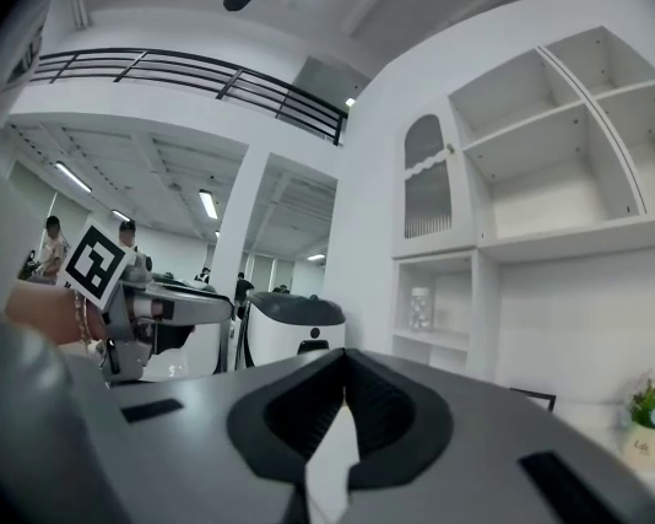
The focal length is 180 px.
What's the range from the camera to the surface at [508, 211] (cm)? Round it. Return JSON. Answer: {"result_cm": 46}
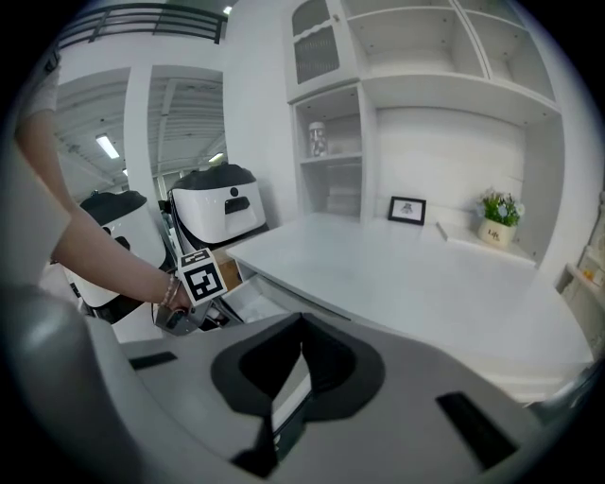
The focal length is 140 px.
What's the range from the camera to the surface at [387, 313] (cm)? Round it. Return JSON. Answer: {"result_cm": 17}
